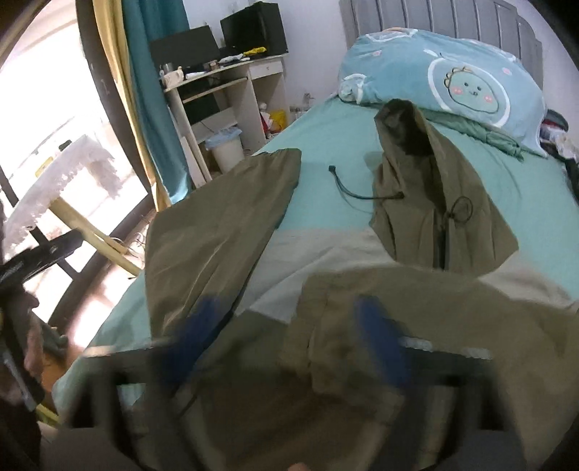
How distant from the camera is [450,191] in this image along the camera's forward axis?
0.260 m

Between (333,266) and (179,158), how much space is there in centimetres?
115.3

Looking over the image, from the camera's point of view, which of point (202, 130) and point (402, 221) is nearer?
point (402, 221)

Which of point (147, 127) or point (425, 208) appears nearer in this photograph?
point (425, 208)

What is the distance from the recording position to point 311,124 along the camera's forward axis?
1.986 feet

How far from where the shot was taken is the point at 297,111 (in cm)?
160.6

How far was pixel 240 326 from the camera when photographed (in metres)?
0.210

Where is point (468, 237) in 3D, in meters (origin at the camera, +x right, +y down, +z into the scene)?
(0.249, -0.003, 0.229)

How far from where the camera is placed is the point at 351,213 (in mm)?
320

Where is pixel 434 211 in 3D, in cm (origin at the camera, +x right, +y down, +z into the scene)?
(19.7, -3.8, 24.7)

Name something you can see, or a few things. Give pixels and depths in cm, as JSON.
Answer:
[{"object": "sleeve", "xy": [216, 224], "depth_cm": 30.9}]

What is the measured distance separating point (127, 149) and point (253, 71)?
0.920 meters

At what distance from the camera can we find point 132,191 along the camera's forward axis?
119.4cm

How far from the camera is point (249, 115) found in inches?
52.41

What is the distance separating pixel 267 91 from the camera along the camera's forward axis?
139.0 cm

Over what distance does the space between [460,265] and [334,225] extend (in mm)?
184

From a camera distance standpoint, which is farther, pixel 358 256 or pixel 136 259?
pixel 136 259

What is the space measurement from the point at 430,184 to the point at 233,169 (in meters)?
0.370
